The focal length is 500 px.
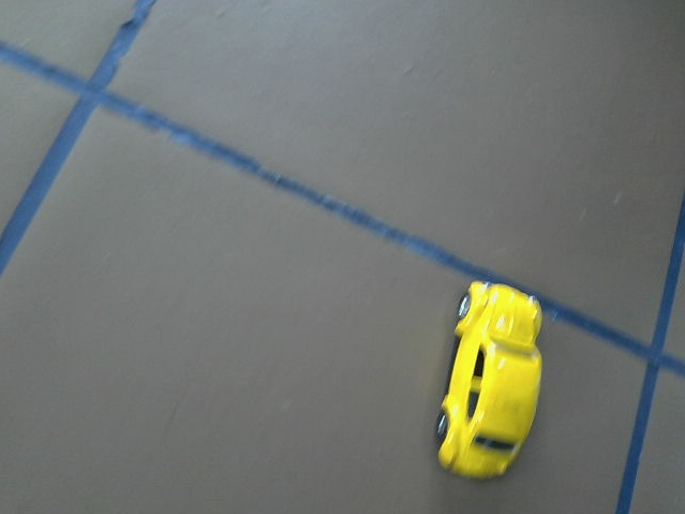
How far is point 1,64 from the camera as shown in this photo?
0.895ft

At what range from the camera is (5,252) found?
0.258m

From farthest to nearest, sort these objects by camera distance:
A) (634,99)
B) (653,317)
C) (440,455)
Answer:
1. (634,99)
2. (653,317)
3. (440,455)

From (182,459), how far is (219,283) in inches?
3.72

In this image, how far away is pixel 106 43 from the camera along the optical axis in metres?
0.288

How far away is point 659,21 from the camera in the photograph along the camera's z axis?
395 mm

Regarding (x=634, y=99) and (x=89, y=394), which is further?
(x=634, y=99)

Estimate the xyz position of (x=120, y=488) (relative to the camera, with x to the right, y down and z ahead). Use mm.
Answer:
(-113, 118, 252)

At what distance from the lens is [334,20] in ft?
1.074

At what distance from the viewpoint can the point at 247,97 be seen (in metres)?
0.304

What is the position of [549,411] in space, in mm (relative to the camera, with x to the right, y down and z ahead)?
(131, 98, 316)

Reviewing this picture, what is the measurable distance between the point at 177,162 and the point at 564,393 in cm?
27.9

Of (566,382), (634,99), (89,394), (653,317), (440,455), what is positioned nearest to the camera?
(89,394)

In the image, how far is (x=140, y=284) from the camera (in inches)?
10.68

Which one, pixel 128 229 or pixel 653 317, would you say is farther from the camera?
pixel 653 317

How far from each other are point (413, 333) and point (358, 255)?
5.8 cm

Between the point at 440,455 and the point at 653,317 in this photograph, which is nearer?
the point at 440,455

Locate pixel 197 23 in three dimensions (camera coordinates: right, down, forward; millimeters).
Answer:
(-88, -143, 305)

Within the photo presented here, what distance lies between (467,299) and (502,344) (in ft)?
0.135

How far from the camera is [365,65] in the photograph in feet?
1.073

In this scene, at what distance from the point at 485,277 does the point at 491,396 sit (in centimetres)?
8.6

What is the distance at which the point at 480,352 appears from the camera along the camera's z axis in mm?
282

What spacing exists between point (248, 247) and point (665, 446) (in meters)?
0.304
